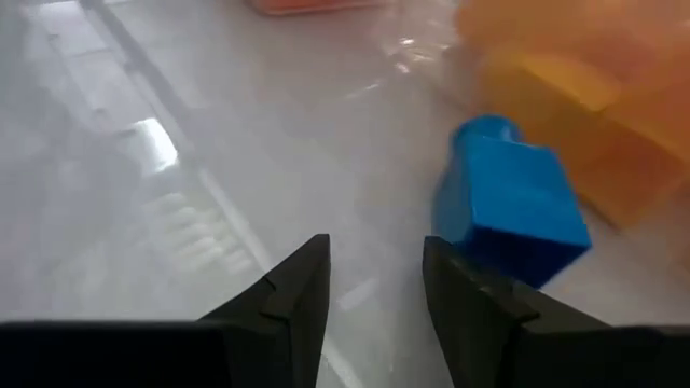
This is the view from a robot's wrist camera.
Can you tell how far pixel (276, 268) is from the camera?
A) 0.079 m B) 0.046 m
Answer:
A
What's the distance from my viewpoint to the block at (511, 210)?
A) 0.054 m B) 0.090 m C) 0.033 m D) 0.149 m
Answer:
B
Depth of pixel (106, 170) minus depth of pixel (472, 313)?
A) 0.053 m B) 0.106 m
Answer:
A
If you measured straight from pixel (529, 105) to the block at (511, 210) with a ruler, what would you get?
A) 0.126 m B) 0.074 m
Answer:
B
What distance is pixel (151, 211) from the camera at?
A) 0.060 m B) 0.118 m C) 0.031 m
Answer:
B
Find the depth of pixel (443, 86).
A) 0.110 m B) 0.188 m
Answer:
B
